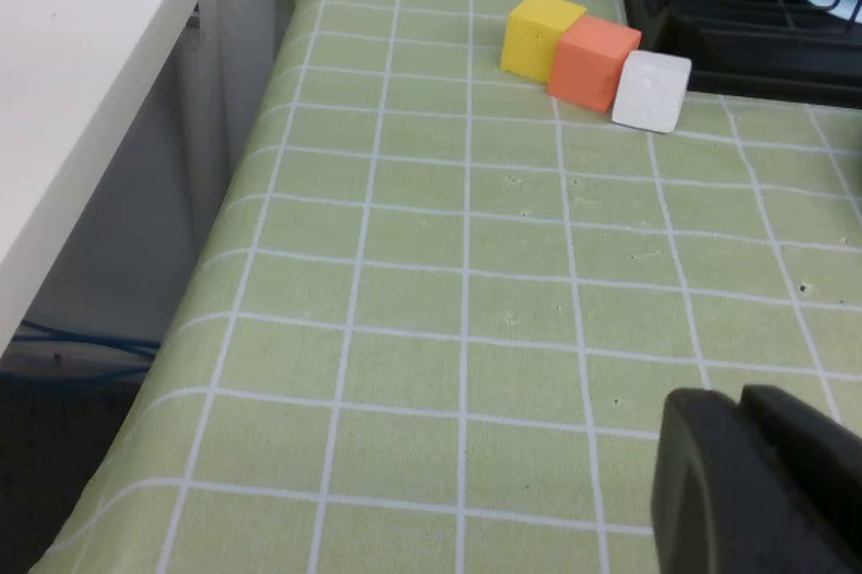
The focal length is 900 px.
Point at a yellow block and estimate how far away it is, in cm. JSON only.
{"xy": [541, 32], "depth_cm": 51.0}
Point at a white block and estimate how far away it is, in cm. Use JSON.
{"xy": [652, 89], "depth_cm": 48.0}
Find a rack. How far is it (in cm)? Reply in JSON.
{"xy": [700, 3], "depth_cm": 54.7}
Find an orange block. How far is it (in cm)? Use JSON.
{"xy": [592, 60], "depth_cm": 49.2}
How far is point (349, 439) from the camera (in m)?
0.334
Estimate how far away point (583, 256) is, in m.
0.416
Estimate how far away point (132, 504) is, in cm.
31.2
